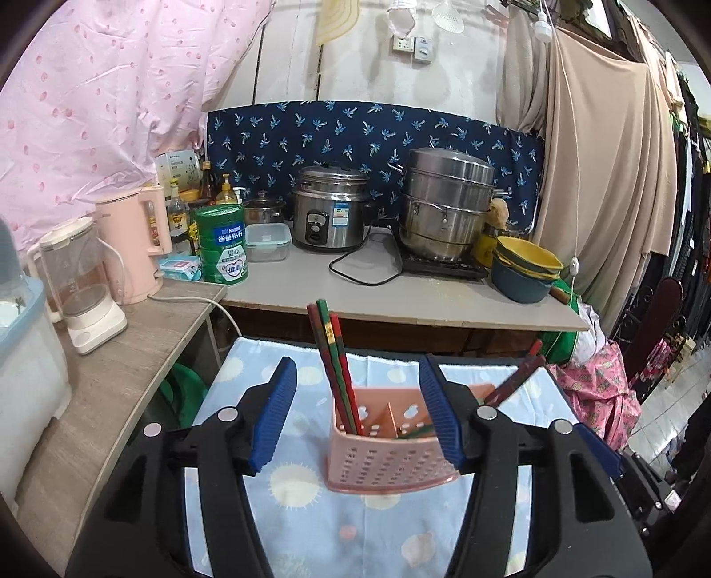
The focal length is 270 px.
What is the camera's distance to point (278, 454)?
0.998 feet

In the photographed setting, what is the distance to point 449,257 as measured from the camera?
787 millimetres

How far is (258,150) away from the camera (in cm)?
96.9

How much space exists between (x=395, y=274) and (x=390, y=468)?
1.948 ft

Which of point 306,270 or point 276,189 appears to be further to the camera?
point 276,189

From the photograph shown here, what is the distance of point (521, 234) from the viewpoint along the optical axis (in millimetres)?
947

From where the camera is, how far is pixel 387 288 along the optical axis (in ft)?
2.32

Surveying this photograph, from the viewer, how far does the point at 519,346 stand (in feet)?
2.64

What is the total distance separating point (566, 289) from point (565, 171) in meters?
0.54

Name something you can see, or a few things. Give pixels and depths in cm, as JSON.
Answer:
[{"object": "wooden shelf", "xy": [133, 355], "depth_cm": 34.7}, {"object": "grey counter", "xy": [400, 298], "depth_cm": 67.4}, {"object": "steel steamer pot", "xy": [449, 208], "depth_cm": 69.6}, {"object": "green tin", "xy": [221, 245], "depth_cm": 58.1}, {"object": "pink perforated utensil holder", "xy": [386, 463], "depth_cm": 23.6}, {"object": "rice cooker", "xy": [329, 213], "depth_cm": 79.5}]

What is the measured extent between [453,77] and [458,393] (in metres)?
1.31

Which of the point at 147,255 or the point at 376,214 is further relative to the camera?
the point at 376,214

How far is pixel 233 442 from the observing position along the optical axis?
66 mm

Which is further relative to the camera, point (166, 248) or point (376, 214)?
point (376, 214)

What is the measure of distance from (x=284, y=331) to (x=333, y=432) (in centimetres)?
48.1

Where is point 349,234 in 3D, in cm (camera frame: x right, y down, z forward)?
(-2.2, -17.3, 86.0)

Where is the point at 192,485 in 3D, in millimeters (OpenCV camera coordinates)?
(-208, 249, 230)

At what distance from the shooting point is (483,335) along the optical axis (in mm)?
804
